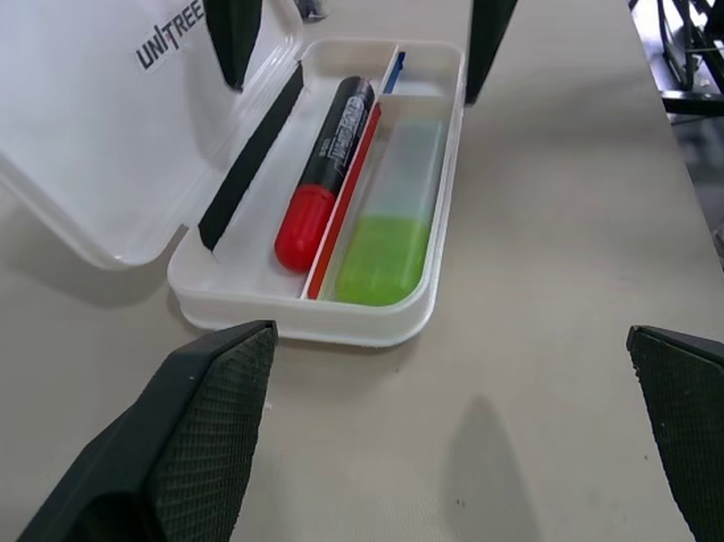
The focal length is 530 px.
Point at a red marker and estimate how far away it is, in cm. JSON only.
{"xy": [315, 197], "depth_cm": 17.8}
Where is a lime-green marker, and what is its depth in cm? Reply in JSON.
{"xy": [385, 254], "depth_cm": 16.3}
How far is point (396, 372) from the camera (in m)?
0.157
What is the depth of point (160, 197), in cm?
16.2
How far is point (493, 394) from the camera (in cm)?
15.0
